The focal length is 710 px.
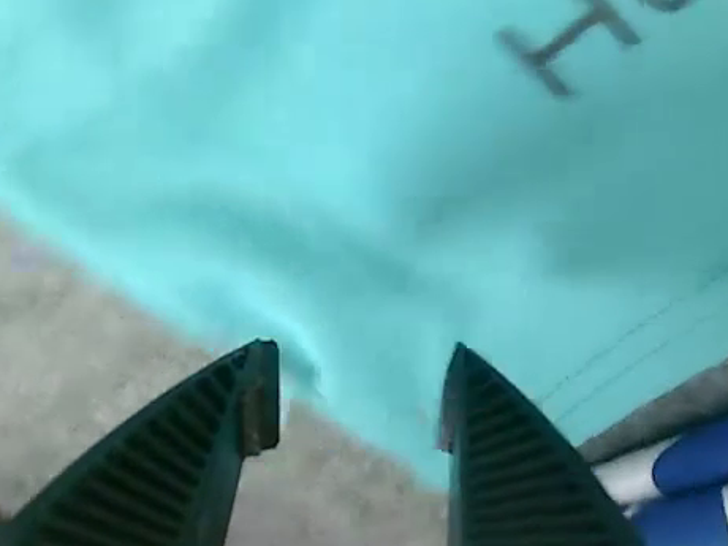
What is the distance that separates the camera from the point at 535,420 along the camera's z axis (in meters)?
0.108

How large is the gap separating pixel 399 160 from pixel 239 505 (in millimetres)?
125

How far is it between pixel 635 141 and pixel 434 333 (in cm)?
6.2

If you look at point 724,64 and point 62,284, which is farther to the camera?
point 62,284

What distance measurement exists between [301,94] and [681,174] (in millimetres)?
75

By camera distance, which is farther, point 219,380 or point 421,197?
point 421,197

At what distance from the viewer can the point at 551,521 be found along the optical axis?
8.9 centimetres

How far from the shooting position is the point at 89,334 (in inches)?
7.06

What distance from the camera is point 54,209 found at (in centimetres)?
15.7

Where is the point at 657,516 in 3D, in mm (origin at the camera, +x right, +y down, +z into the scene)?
(69, 58, 175)

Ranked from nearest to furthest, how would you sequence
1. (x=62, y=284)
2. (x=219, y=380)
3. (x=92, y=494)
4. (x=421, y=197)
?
(x=92, y=494), (x=219, y=380), (x=421, y=197), (x=62, y=284)

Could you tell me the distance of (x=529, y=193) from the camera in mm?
146

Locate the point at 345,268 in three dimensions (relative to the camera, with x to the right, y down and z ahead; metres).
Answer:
(-0.004, -0.001, 0.160)

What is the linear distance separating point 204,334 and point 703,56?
12.3 cm

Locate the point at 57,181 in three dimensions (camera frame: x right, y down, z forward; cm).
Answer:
(-6.7, -2.0, 15.3)

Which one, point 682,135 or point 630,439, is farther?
point 630,439

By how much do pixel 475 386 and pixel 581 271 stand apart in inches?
2.00

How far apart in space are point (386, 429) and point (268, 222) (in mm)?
69

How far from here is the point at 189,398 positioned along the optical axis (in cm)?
11.1

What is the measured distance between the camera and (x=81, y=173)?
0.496 ft

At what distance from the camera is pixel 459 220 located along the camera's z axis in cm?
15.1

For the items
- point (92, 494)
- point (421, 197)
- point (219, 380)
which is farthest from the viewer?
point (421, 197)

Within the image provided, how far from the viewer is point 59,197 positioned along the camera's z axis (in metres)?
0.155
